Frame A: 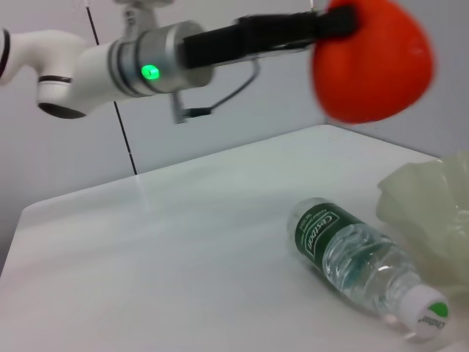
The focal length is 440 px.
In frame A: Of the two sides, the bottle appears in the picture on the right.
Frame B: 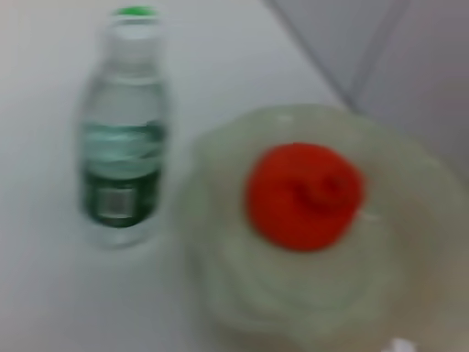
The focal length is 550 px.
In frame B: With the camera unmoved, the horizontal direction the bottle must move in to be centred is right.
